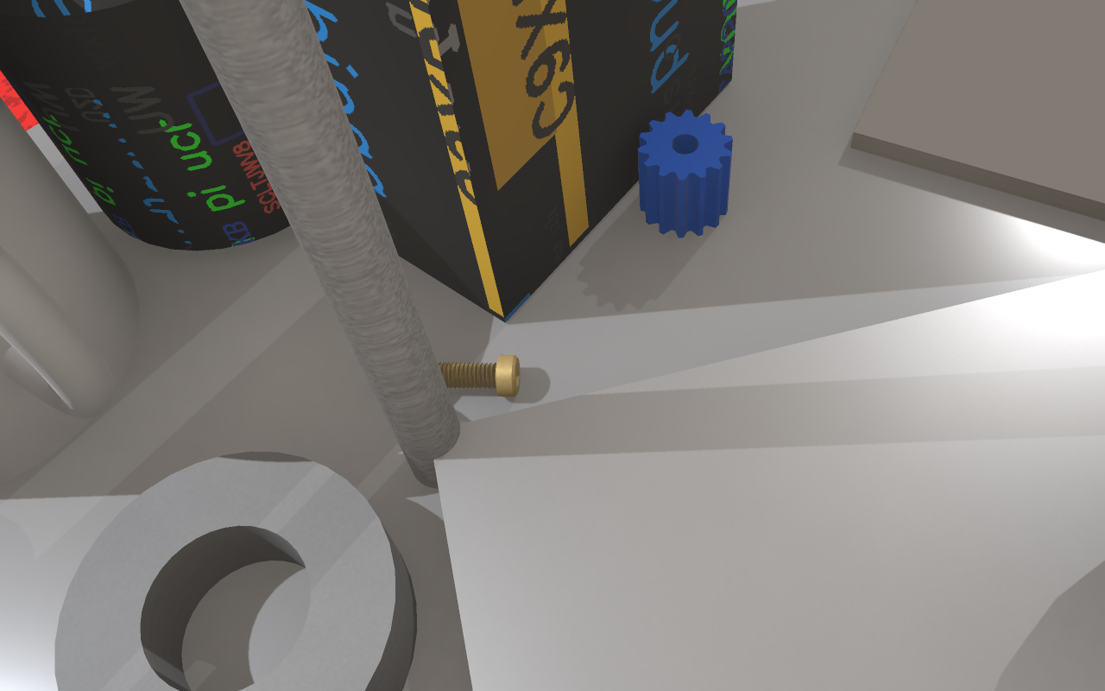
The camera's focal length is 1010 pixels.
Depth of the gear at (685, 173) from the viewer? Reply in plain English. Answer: 9.0 in, roughly.
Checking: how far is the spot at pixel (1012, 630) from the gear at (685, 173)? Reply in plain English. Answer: Straight line: 4.5 in.
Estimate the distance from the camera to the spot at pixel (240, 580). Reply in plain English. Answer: I'd estimate 8.3 in.
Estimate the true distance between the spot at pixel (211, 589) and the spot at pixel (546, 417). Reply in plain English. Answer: 3.1 in or so.
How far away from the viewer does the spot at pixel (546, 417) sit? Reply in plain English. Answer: Around 8.2 in.
